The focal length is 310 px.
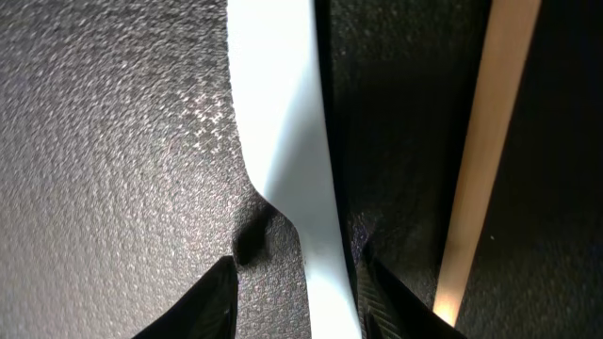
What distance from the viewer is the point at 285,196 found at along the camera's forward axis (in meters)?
0.086

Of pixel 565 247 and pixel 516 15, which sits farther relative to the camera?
pixel 565 247

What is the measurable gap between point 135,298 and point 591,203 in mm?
148

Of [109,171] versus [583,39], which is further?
[109,171]

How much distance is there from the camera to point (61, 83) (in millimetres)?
83

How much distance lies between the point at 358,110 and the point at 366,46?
1.5 centimetres

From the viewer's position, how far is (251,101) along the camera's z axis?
0.076 m

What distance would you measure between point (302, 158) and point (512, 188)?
54mm

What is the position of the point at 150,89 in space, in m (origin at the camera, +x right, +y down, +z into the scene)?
(-0.040, -0.021, 0.081)

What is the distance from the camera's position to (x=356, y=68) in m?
0.072

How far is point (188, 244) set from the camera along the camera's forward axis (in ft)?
0.332

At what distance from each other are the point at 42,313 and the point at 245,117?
4.89 inches

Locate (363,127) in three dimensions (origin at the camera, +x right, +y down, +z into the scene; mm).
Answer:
(16, -10, 78)

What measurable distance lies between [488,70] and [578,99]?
0.021 m

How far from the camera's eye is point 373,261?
89 millimetres

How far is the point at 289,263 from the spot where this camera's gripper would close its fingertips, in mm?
6

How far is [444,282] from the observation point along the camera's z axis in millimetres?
94

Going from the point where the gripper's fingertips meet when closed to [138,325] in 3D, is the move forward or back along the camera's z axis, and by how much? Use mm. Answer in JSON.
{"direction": "forward", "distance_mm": 25}

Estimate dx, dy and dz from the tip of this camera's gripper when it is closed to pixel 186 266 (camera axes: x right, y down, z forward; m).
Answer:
(-0.039, -0.001, 0.011)

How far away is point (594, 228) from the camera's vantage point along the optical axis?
0.270 ft

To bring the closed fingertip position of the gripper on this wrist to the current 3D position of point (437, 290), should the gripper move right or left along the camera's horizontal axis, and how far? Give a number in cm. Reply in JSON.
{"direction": "right", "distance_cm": 4.4}

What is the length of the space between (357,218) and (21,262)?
0.124m

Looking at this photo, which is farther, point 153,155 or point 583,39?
point 153,155

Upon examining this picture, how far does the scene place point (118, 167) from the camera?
0.301 ft

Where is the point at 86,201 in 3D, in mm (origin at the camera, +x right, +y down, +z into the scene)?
(-69, 11, 98)
